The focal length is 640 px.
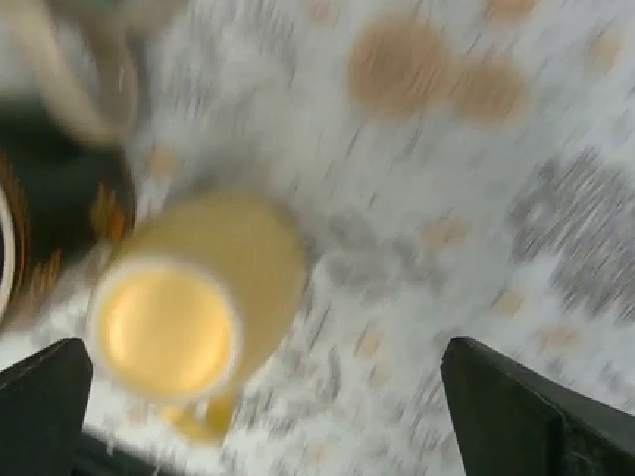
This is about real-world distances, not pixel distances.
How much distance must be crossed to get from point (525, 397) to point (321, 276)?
0.211 meters

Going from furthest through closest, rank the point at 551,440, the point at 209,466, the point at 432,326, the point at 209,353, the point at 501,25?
the point at 209,466 > the point at 432,326 > the point at 501,25 > the point at 209,353 > the point at 551,440

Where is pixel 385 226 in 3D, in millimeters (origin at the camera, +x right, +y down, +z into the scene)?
(32, -5, 306)

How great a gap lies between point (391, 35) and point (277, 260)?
115mm

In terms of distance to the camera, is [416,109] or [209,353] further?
[416,109]

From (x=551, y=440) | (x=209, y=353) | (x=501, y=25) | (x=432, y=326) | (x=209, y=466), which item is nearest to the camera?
(x=551, y=440)

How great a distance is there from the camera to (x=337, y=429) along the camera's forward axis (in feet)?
1.068

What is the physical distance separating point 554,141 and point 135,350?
0.203 meters

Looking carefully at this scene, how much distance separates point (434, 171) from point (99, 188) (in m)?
0.151

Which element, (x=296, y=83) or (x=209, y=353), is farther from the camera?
(x=296, y=83)

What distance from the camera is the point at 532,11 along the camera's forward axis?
0.286m

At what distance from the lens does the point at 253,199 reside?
306 mm

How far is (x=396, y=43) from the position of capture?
29.2 cm

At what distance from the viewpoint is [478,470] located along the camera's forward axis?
0.128 metres

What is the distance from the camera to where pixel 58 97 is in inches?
9.23

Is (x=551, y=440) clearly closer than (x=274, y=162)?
Yes

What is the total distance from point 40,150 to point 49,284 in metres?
0.051

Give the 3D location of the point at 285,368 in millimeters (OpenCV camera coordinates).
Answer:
(-17, 67, 322)

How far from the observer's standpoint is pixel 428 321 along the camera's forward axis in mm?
312

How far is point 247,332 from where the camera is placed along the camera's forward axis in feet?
0.718

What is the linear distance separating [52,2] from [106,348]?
120 mm

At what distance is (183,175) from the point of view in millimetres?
310

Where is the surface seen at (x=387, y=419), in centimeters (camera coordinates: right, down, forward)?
(3.5, 9.3, 32.2)
